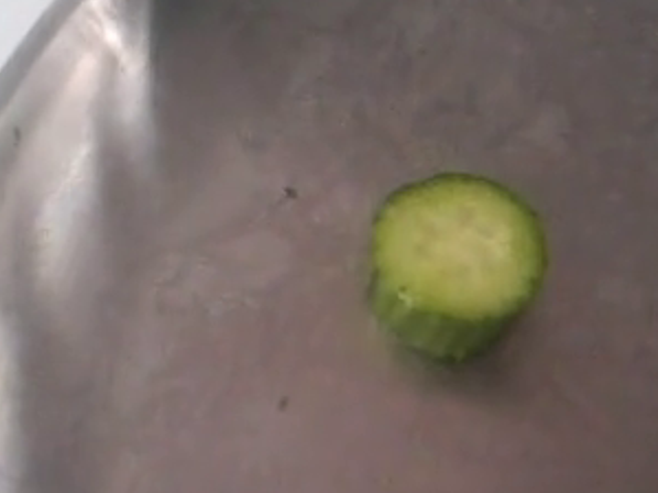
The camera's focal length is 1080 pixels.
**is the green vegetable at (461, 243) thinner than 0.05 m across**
Yes

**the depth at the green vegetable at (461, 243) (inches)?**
It's roughly 5.8 in from the lens.

